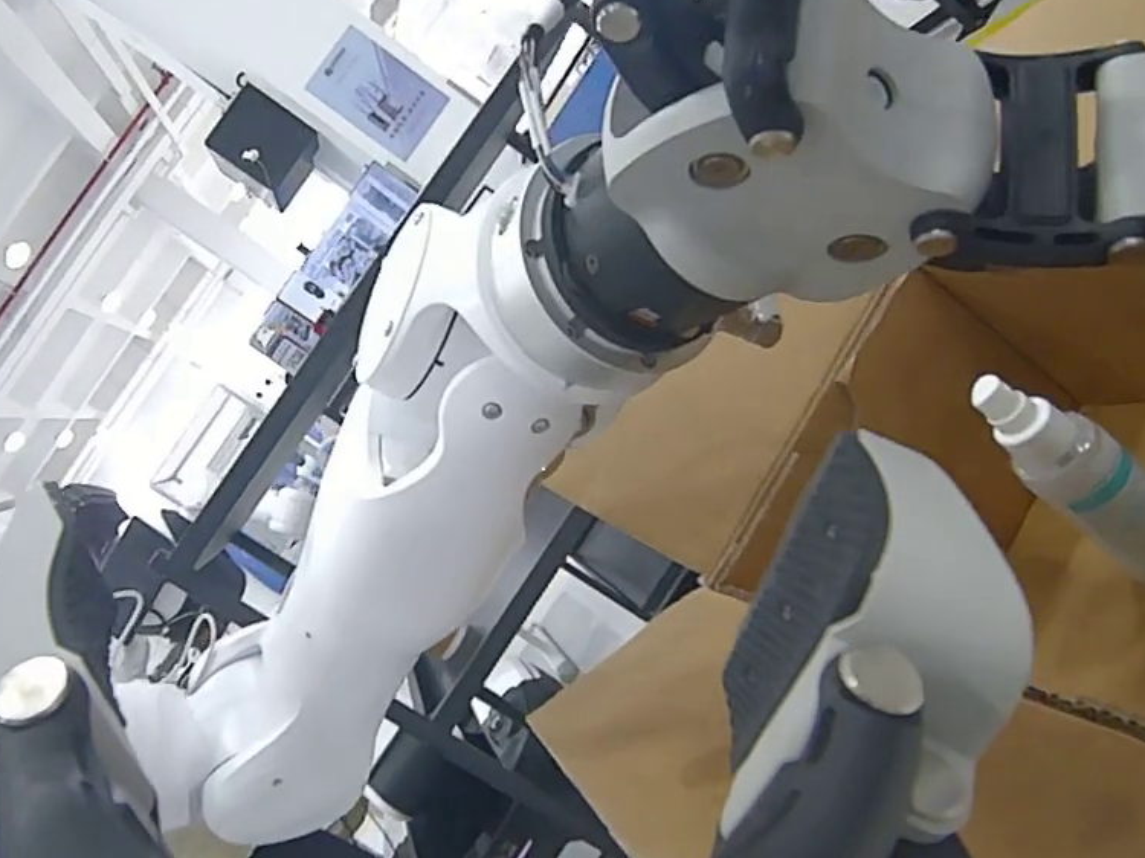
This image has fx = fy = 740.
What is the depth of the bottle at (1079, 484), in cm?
31.4
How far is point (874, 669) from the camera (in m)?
0.073
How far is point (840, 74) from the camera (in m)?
0.129
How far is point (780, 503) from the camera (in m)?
0.407
